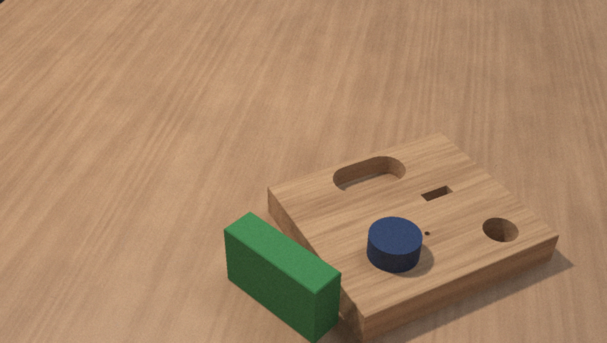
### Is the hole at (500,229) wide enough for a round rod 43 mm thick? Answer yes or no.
no

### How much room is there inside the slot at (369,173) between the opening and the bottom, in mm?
17

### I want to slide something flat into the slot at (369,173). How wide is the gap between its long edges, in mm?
32

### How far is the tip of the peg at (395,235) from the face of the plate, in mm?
17

